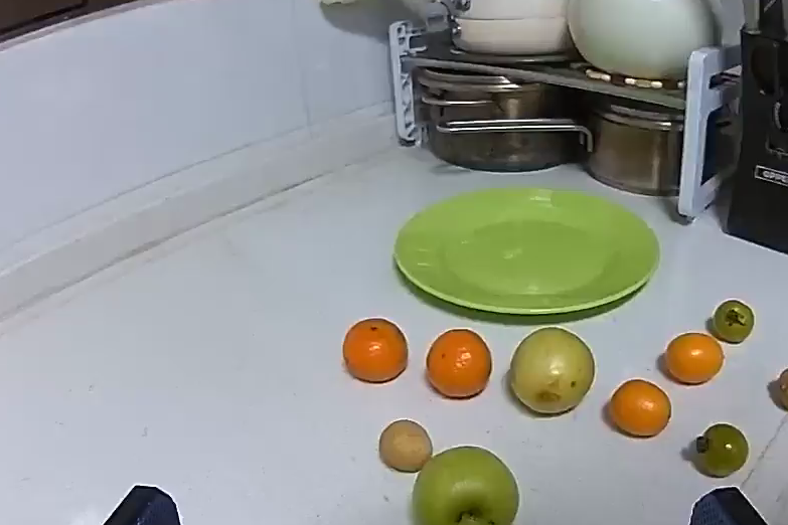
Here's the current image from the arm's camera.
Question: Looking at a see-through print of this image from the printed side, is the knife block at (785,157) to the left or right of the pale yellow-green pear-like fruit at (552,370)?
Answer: right

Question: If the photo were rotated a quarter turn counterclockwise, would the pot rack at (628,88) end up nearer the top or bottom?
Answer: top

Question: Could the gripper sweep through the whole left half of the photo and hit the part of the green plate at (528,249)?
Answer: no

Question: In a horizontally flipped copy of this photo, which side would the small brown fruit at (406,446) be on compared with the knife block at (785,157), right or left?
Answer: right

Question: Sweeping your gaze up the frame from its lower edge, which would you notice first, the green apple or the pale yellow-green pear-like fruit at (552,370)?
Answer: the green apple

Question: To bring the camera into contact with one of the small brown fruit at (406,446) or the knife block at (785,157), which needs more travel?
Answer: the knife block

